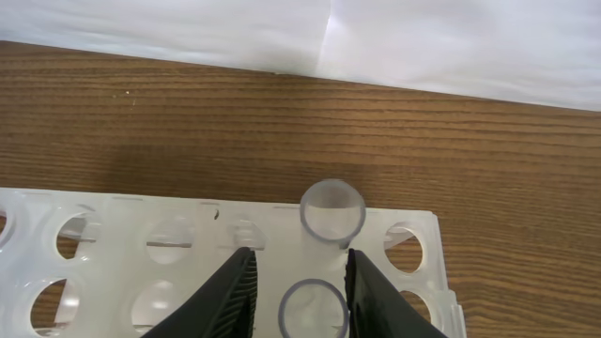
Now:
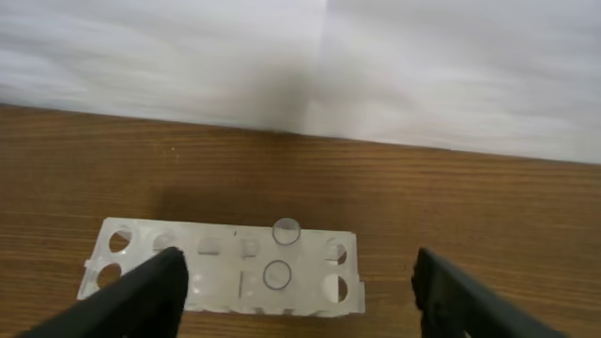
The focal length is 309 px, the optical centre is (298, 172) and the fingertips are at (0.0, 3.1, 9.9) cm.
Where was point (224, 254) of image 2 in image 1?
[199, 248]
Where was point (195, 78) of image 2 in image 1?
out of view
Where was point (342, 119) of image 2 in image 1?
[374, 52]
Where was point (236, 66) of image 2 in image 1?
out of view
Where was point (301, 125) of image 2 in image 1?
[314, 63]
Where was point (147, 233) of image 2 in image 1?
[44, 215]
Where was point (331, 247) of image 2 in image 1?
[384, 238]
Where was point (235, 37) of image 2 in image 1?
out of view
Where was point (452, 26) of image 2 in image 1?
out of view
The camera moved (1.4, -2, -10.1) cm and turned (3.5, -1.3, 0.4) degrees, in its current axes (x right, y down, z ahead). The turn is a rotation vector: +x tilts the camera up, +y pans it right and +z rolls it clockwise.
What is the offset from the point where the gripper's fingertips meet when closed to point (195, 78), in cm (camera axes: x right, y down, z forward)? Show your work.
Match in image 1: out of view, so can't triangulate
Depth ≈ 30.1 cm
Right of the camera = (x − centre x) × depth ÷ focal length = (195 − 298) × 30.1 ÷ 309 = -10.0 cm
Down from the camera = (y − centre y) × depth ÷ focal length = (78 − 172) × 30.1 ÷ 309 = -9.2 cm
From the fingertips = (right, down, depth) − fingertips = (-10.0, -9.2, 30.1) − (0.0, 3.1, 9.9) = (-10.0, -12.3, 20.2) cm
Between the fingers? no
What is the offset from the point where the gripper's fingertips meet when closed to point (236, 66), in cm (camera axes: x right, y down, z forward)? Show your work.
Match in image 1: out of view, so can't triangulate
Depth ≈ 28.5 cm
Right of the camera = (x − centre x) × depth ÷ focal length = (236 − 298) × 28.5 ÷ 309 = -5.7 cm
Down from the camera = (y − centre y) × depth ÷ focal length = (66 − 172) × 28.5 ÷ 309 = -9.8 cm
From the fingertips = (right, down, depth) − fingertips = (-5.7, -9.8, 28.5) − (0.0, 3.1, 9.9) = (-5.7, -12.9, 18.6) cm
Between the fingers? no
